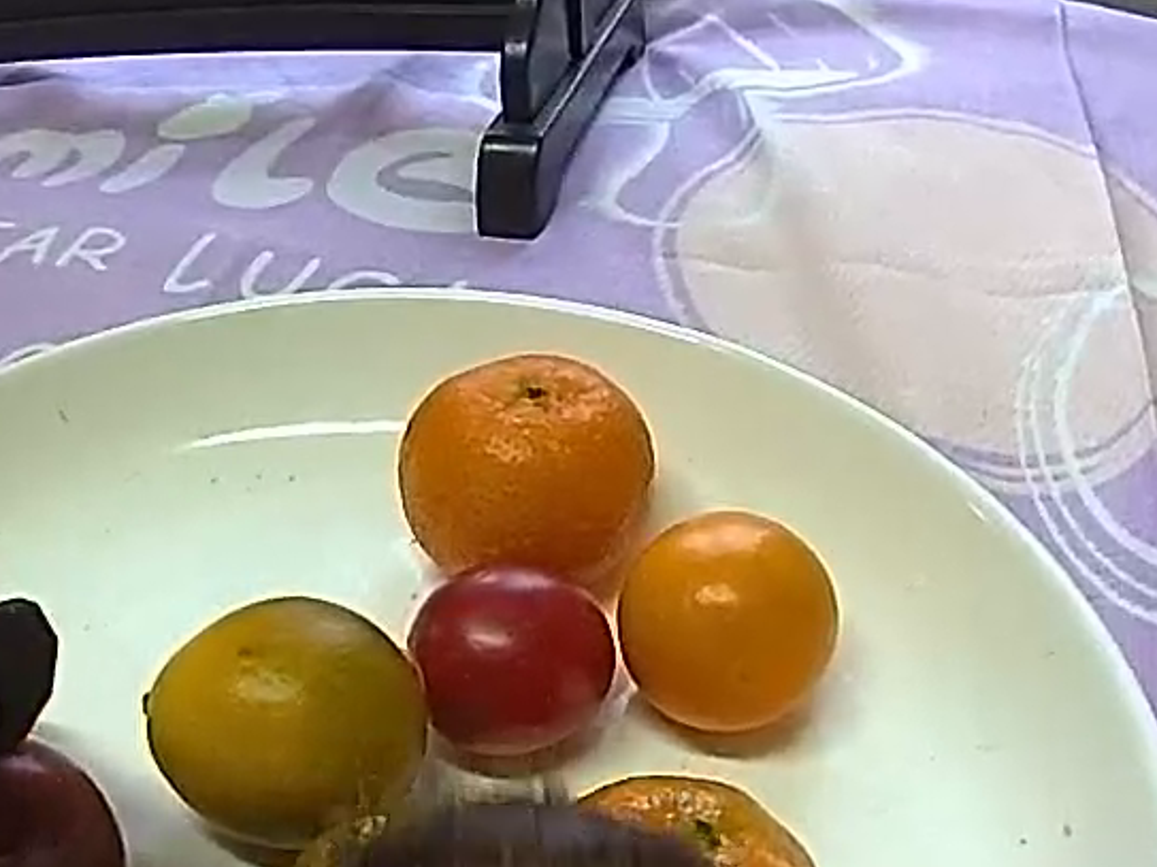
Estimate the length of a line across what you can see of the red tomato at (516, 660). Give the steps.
True size ≈ 2.9 cm
Edges: (486, 568), (546, 748)
Size in the image = sqrt((546 - 486)^2 + (748 - 568)^2) = 190 px
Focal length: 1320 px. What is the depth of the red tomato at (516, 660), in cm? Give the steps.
Depth = focal length * true size / size in the image = 1320 * 2.9 / 190 = 20.1 cm
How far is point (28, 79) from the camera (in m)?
0.461
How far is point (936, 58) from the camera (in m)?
0.404
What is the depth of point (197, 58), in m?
0.459
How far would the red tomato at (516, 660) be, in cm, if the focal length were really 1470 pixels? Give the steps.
Depth = focal length * true size / size in the image = 1470 * 2.9 / 190 = 22.4 cm
